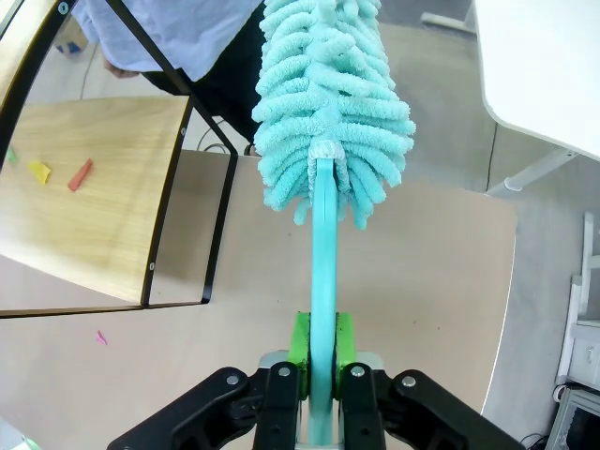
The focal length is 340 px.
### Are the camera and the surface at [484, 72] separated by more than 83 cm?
no

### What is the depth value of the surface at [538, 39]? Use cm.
37.3 cm

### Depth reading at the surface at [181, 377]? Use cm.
44.0 cm

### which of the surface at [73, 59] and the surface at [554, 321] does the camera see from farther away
the surface at [73, 59]

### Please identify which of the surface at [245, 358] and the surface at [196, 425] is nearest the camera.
the surface at [196, 425]

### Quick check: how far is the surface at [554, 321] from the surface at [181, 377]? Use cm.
127.0 cm

